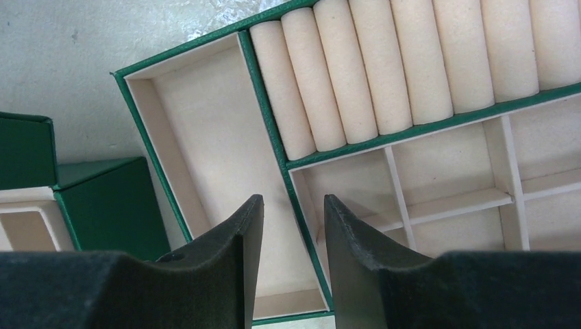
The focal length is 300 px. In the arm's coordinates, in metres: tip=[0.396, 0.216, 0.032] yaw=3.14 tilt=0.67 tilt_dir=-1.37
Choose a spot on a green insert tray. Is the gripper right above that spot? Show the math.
Green insert tray: at (274, 131)
Going straight down, the gripper lands at: (292, 199)
Offset right in the image ≈ -0.008 m
Offset up in the image ≈ 0.035 m
Image right, in the arm's axes = (cos(yaw), sin(yaw)) = (cos(3.14), sin(3.14)) = (-1.000, 0.002)
Image up, in the arm's axes = (-sin(yaw), cos(yaw)) = (-0.002, -1.000)
Move = offset right · image right + offset up · image up = -0.008 · (-1.000, 0.002) + 0.035 · (-0.002, -1.000) = (0.008, -0.035) m
Goal = tip + move = (0.396, 0.216) + (0.008, -0.035) = (0.404, 0.181) m
Length of the move = √(0.008² + (-0.035)²) = 0.036 m
Lined up (within 0.02 m)? 0.036 ≥ 0.02, so no
